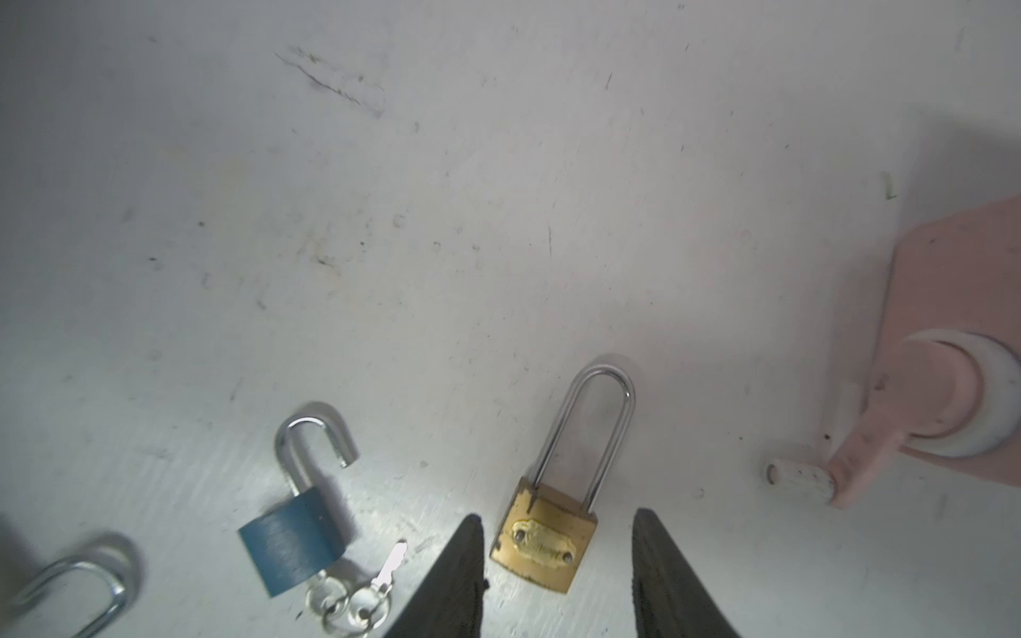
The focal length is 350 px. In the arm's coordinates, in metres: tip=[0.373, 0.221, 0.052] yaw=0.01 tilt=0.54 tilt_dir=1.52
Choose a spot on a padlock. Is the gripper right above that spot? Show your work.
Padlock: pixel (547, 530)
Going straight down, the gripper lands at: (541, 502)
Gap right in the picture: about 0.002 m
Gap up in the picture: about -0.008 m
Picture right, in the arm's axes = (cos(yaw), sin(yaw)) = (cos(0.01), sin(0.01)) = (1.000, 0.010)
Picture up, in the arm's axes = (-sin(yaw), cos(yaw)) = (-0.010, 1.000)
Move = gap right * picture right + gap up * picture up = 0.002 * (1.000, 0.010) + (-0.008) * (-0.010, 1.000) = (0.002, -0.008) m
Target = tip + move = (0.373, 0.221) + (0.002, -0.008) = (0.375, 0.213) m
Distance to move = sqrt(0.002^2 + (-0.008)^2) = 0.008 m
Lined up (within 0.02 m)? 0.008 < 0.02, so yes
